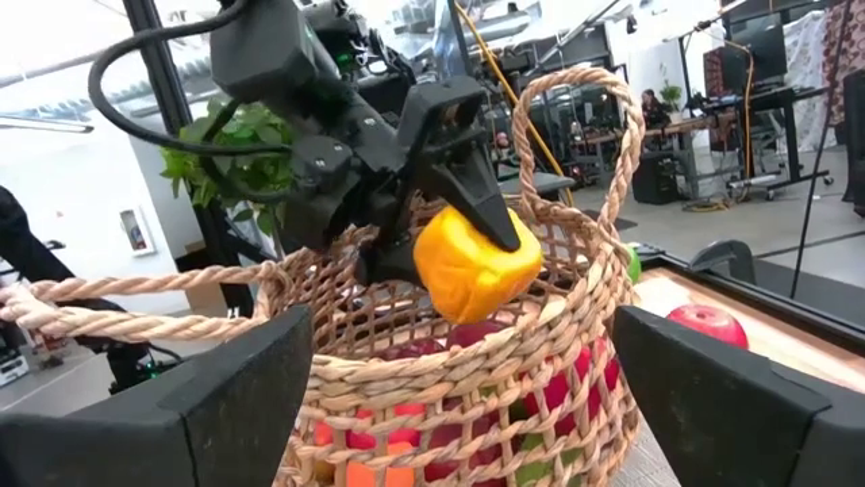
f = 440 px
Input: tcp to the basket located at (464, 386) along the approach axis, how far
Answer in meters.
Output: 0.067
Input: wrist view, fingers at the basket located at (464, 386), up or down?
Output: down
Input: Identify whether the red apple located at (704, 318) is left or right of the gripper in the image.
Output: right
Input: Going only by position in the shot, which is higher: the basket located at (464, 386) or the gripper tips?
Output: the gripper tips
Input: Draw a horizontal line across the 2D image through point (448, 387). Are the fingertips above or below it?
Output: above
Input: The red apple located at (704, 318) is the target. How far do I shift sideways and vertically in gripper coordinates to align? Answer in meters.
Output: 0.242 right, 0.146 down
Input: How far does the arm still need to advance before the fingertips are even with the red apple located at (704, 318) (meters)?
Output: 0.255
